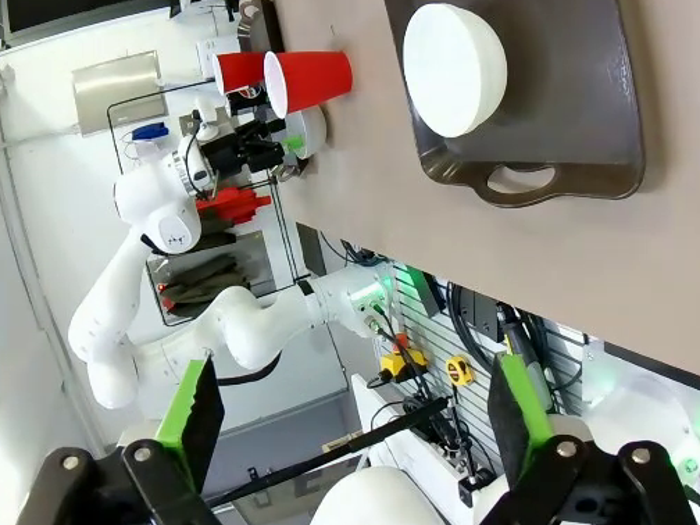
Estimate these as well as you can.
(1) Sanity check: how long is the red cup at column 302, row 79 really? Report lengths in millimetres.
Solution: 121
(2) Let's figure out how wide the red cup at column 302, row 79 is. Report lengths in millimetres.
Solution: 76
(3) Depth estimate for the red cup at column 302, row 79, please. Report lengths in millimetres.
Solution: 662
